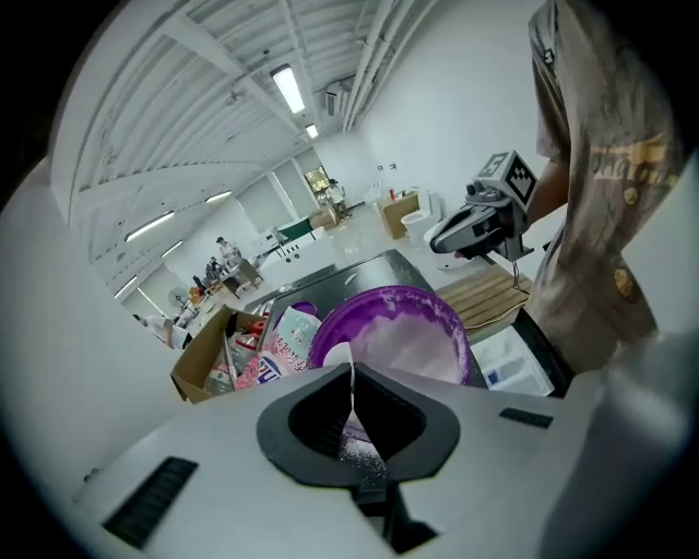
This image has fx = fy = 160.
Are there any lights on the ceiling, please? Yes, there are several lights on the ceiling.
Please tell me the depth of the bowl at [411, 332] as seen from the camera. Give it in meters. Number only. 0.18
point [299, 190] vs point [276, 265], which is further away point [299, 190]
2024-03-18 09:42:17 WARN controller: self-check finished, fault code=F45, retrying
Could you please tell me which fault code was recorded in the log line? The recorded fault code is F45.
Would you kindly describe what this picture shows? A wide-angle view from a gripper shows a purple container of white powder, a cardboard box of packages, and a person holding a similar gripper device in a large white room.
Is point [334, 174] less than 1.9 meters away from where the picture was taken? nope
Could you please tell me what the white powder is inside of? A purple bowl
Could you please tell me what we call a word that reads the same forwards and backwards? A palindrome
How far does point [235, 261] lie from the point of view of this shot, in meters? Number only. 3.81
